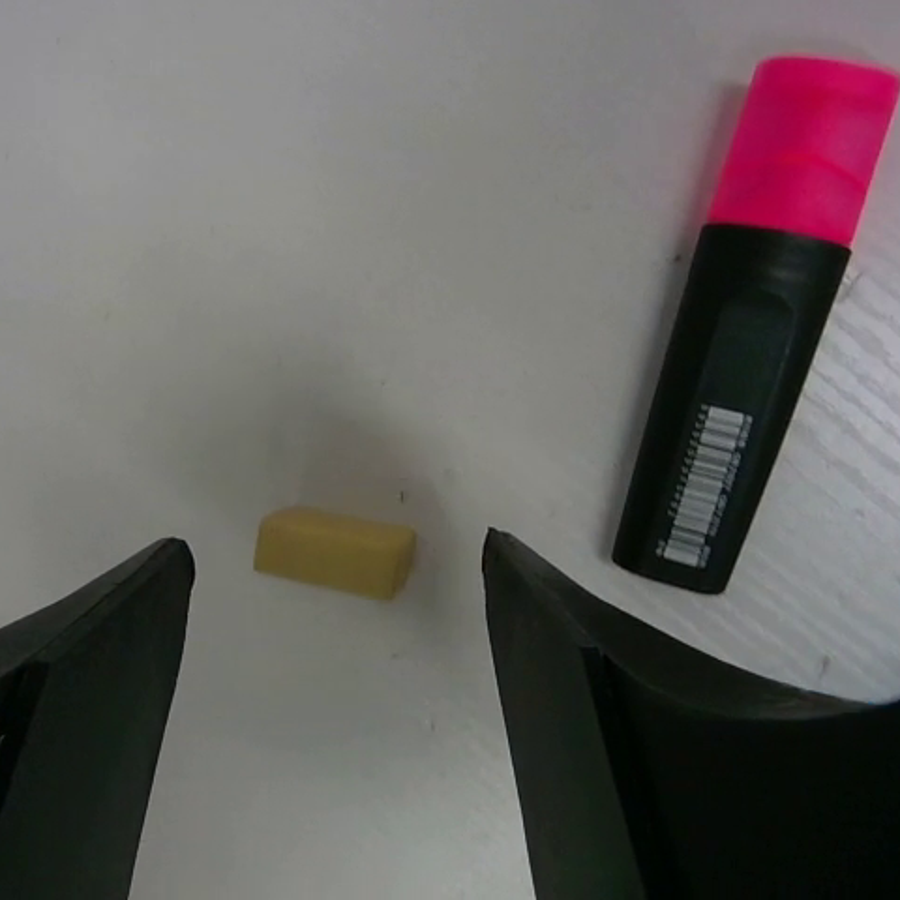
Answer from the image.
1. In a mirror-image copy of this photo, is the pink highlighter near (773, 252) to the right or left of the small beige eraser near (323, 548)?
Left
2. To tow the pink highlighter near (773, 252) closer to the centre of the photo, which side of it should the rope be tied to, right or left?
Left
